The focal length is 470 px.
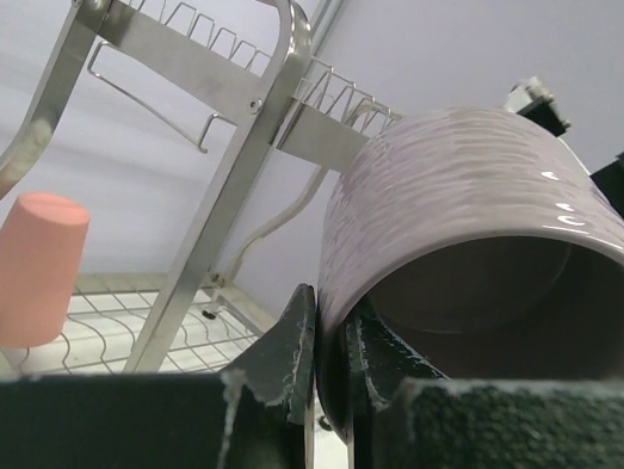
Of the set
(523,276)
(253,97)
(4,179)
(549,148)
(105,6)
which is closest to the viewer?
(549,148)

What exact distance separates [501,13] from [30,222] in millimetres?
627

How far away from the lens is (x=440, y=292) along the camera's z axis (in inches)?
6.69

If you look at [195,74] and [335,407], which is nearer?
[335,407]

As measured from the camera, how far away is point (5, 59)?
48.5 centimetres

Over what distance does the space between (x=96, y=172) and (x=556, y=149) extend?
60.8 cm

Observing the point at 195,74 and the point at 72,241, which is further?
the point at 72,241

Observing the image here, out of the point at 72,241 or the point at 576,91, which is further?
the point at 576,91

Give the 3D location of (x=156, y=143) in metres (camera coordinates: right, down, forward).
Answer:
(-0.219, -0.128, 0.674)

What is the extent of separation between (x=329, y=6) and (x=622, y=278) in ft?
2.43

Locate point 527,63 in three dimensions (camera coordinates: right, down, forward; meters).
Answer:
(0.293, -0.231, 0.617)

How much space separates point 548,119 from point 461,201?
15.4 cm

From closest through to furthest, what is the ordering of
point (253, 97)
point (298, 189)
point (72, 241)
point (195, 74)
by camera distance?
point (253, 97) < point (195, 74) < point (72, 241) < point (298, 189)

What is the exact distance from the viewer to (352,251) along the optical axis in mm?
119

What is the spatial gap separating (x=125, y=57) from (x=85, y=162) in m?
0.14

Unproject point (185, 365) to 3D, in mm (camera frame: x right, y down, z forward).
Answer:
(-164, 171, 616)

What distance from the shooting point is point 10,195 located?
1.825 ft

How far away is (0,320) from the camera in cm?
42.6

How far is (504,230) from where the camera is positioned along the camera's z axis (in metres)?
0.09

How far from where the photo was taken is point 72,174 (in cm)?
60.1

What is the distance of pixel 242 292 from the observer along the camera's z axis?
0.83m

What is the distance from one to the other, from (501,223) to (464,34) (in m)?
0.66

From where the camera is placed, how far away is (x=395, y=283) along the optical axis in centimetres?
16.9
